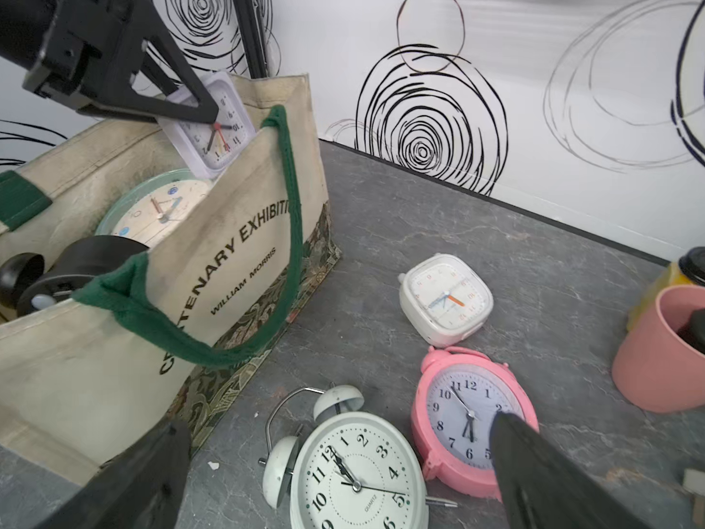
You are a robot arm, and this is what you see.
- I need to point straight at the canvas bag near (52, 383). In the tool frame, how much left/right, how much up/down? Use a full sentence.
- The in-plane displacement from the gripper axis to the canvas bag near (52, 383) amounts to 156mm left and 51mm down.
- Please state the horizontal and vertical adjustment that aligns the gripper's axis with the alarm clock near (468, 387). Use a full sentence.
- The alignment correction needed for the alarm clock near (468, 387) in the gripper's frame is 126mm right and 169mm down.
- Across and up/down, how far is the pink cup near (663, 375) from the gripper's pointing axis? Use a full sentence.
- To center the pink cup near (663, 375) on the tool axis, the gripper moves 276mm right and 126mm down.
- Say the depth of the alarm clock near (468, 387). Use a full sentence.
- Relative to the camera, the alarm clock near (468, 387) sits at a depth of 317mm.
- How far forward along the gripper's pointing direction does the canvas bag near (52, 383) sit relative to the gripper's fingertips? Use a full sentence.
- Depth-wise, along the approach, the canvas bag near (52, 383) lies in front of the fingers by 61mm.
